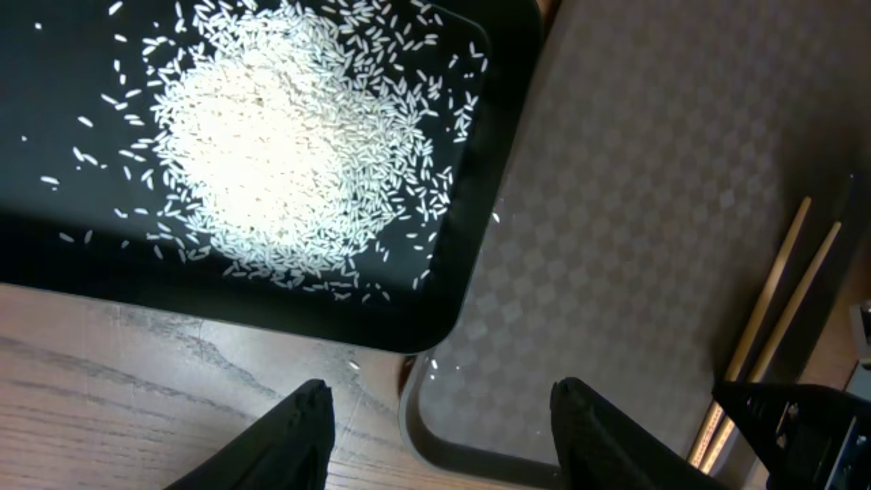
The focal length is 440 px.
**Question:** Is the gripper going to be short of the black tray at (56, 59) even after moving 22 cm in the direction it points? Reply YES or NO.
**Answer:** NO

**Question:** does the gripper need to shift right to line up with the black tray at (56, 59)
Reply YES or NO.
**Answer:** NO

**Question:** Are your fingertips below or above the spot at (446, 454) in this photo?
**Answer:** above

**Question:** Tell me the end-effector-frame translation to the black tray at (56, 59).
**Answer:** left 16.7 cm; up 6.1 cm; forward 13.7 cm

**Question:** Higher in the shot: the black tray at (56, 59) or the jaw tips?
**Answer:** the black tray at (56, 59)

